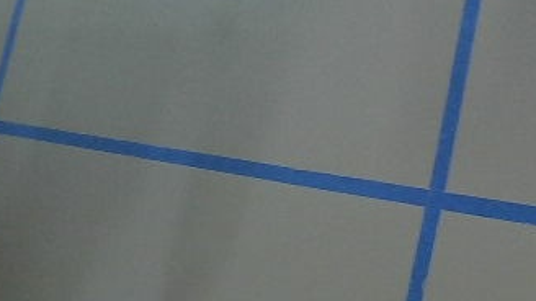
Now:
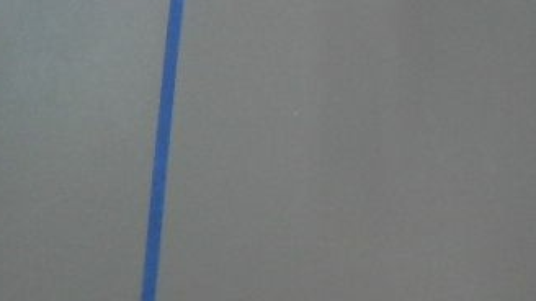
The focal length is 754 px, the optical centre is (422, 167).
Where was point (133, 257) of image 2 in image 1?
[429, 117]
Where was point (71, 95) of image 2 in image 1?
out of view
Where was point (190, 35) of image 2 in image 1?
out of view
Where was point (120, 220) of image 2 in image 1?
[418, 78]
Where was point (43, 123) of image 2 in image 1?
out of view
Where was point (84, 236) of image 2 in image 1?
[377, 90]
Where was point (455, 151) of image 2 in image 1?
out of view
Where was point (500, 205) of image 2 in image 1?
out of view
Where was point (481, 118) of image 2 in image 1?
out of view
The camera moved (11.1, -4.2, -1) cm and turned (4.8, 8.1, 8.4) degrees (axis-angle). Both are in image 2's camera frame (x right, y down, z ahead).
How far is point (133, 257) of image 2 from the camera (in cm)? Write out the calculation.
In image 1: (429, 117)
Lens distortion: small
Corrected for the turn = (429, 117) rotated by (-4.8, -8.1, -8.4) degrees = (319, 187)
Shift in x = 319 - 133 = 186 px
Pixels from centre = 319 - 422 = -103 px
Depth = (focal length * move right - pixels from centre * move ahead) / shift = (754 * 11.1 - (-103) * (-1)) / 186 = (8369.4 - 103) / 186 = 8266.4 / 186 = 44.4 cm
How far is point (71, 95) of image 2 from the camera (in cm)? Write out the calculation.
In image 1: out of view, so can't triangulate
Depth ~ 48.3 cm
